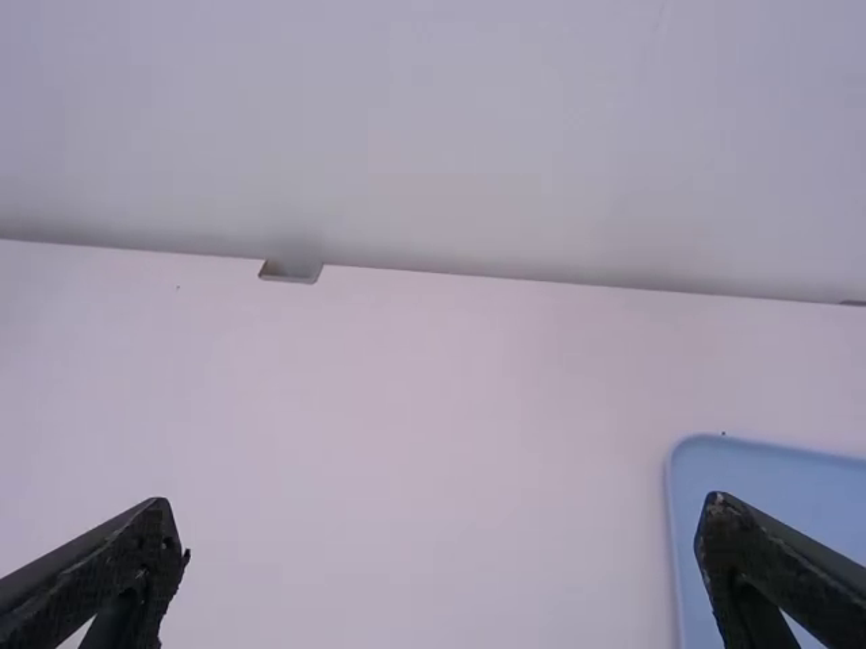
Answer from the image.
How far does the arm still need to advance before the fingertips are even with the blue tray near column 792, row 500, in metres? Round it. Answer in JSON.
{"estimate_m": 0.22}
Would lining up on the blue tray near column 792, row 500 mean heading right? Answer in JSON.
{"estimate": true}
